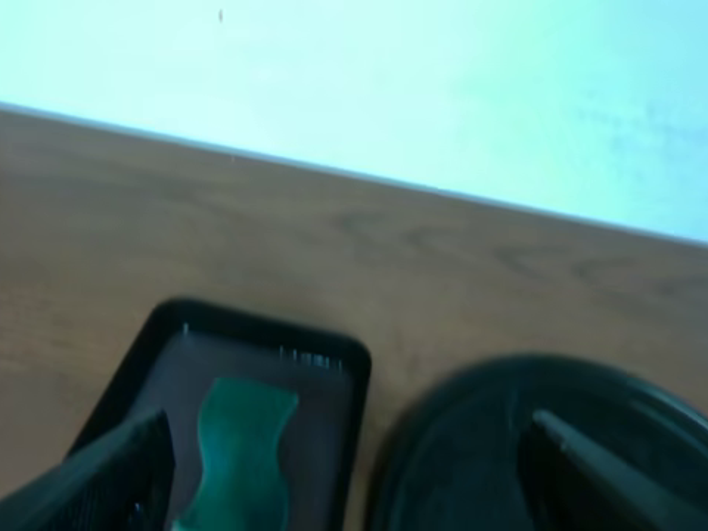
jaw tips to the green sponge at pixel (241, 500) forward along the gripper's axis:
5.6 in
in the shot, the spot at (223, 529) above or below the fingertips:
below
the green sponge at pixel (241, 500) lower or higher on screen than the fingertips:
lower
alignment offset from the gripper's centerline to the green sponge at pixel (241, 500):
2.7 in left / 8.0 in down
